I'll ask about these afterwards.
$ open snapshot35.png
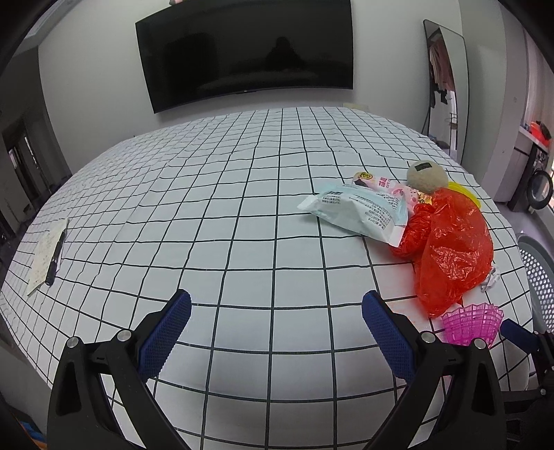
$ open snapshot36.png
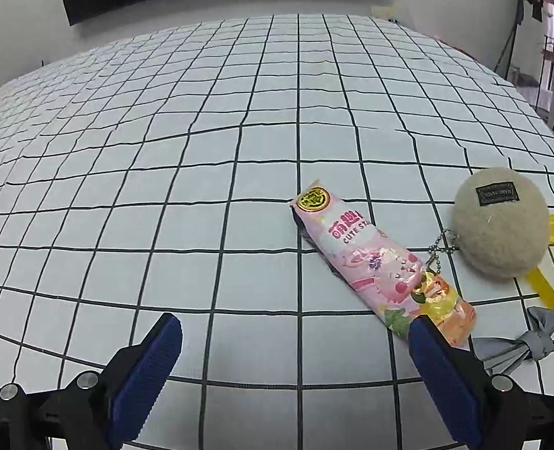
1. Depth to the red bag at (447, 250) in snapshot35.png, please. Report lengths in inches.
4.5 in
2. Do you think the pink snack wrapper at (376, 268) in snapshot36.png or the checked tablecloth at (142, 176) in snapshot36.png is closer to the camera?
The pink snack wrapper
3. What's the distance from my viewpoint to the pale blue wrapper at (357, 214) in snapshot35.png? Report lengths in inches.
7.5 in
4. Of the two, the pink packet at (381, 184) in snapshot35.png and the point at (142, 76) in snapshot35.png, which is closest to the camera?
The pink packet at (381, 184) in snapshot35.png
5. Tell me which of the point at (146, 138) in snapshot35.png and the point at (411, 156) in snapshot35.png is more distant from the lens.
The point at (146, 138) in snapshot35.png
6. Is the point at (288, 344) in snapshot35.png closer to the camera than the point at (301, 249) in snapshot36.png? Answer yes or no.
Yes
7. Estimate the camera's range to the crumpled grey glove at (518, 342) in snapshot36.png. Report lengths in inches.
4.8 in
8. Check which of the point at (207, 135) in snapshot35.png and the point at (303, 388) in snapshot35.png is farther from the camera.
The point at (207, 135) in snapshot35.png
